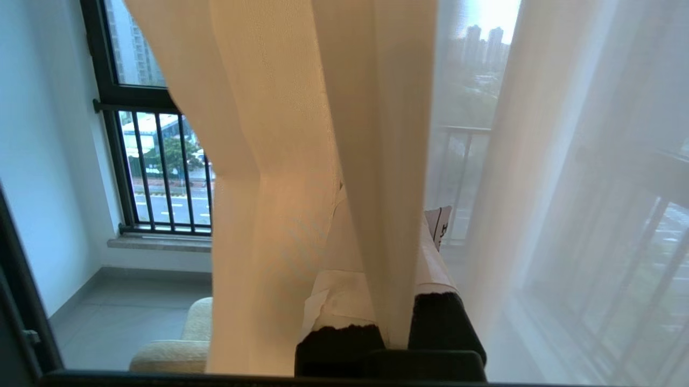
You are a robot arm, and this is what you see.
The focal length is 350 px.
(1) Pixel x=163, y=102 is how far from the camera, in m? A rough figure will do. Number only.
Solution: 1.7
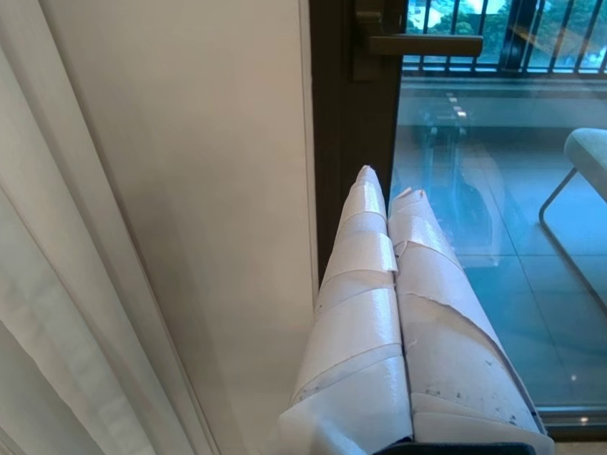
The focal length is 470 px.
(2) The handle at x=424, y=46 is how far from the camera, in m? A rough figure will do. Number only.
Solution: 0.5
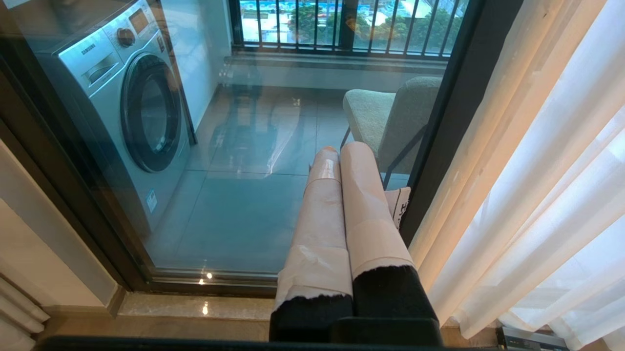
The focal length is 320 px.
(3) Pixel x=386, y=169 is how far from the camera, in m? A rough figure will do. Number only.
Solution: 0.7
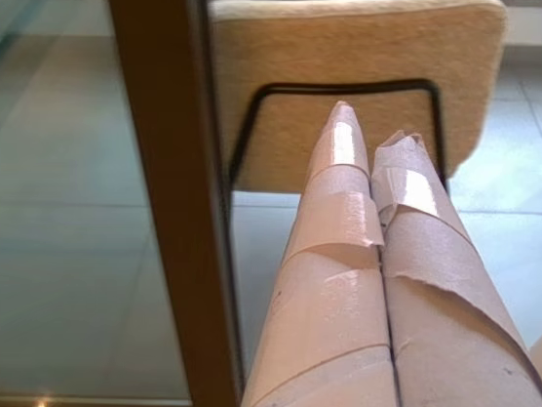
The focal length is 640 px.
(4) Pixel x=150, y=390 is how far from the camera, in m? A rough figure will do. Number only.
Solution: 1.1
